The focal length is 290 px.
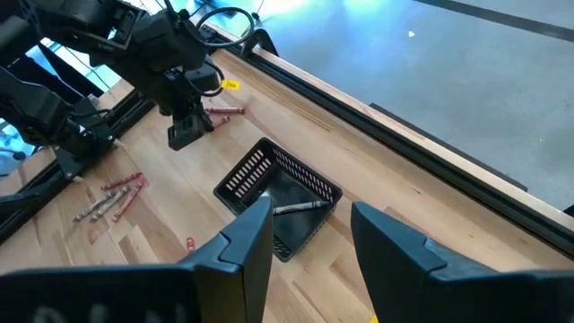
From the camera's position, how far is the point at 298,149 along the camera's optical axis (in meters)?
0.475

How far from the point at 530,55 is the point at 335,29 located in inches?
41.18

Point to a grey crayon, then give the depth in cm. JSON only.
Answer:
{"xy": [300, 208], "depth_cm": 41.8}

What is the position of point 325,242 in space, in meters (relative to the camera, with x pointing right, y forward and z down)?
(0.043, 0.392, 0.109)

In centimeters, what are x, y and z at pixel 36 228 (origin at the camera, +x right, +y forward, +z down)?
(-51.3, 57.5, 13.3)

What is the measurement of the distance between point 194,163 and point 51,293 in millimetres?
515

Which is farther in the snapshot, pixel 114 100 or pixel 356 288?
pixel 114 100

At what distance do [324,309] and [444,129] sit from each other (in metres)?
1.212

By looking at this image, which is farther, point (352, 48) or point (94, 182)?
point (352, 48)

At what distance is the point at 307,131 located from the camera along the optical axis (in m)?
0.486

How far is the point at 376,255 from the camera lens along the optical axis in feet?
0.274

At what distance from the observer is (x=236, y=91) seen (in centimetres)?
58.4

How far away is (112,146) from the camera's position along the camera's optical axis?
62.2 cm

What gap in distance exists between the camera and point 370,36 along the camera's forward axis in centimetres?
174.0

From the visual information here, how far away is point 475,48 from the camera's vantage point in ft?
4.841

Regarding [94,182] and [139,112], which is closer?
[94,182]

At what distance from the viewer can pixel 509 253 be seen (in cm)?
32.3

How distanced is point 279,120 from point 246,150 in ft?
0.256
